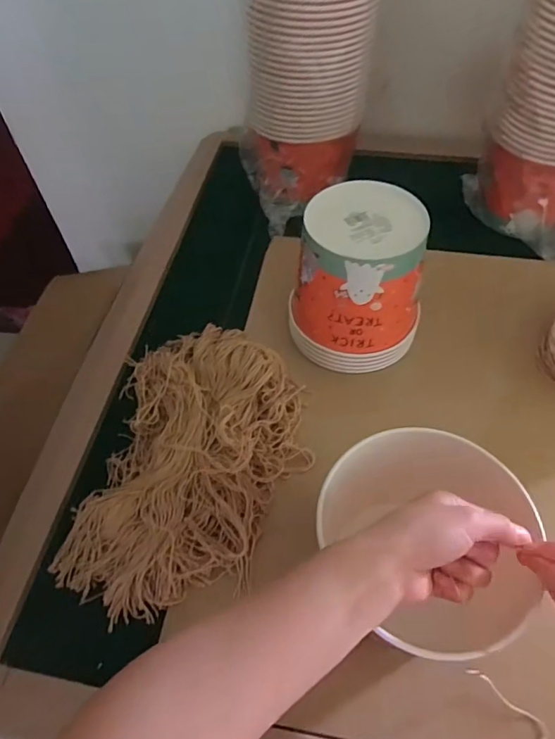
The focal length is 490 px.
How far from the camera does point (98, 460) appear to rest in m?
0.55

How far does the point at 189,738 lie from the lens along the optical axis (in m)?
0.25

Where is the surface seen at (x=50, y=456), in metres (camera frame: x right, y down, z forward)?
(-0.251, 0.096, 0.538)

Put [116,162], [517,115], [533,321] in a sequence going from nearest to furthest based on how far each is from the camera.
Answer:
[517,115] < [533,321] < [116,162]

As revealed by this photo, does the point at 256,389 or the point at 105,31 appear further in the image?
the point at 105,31

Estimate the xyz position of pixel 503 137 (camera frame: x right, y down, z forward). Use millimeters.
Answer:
(300, -307, 644)

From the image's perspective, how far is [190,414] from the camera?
0.50 meters

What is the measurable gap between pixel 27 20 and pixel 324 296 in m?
0.92

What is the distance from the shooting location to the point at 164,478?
19.05 inches

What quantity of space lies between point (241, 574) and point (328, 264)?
12.45 inches

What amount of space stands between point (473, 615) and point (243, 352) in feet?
1.08

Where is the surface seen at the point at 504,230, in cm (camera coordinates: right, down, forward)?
(33.5, -20.5, 71.8)

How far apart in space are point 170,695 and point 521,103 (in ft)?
2.31

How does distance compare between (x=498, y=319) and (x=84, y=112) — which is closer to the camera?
(x=498, y=319)

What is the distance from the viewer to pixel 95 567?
1.514ft

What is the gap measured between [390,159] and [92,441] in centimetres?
65.4

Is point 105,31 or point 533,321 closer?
point 533,321

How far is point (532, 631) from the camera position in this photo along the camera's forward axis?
42.0 centimetres

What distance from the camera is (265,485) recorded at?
0.51 m

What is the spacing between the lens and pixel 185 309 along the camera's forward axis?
79.0cm

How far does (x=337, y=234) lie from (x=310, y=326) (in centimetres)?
11.4

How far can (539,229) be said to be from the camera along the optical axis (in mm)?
685

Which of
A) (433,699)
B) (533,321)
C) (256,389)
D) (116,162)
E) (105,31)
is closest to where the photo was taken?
(433,699)
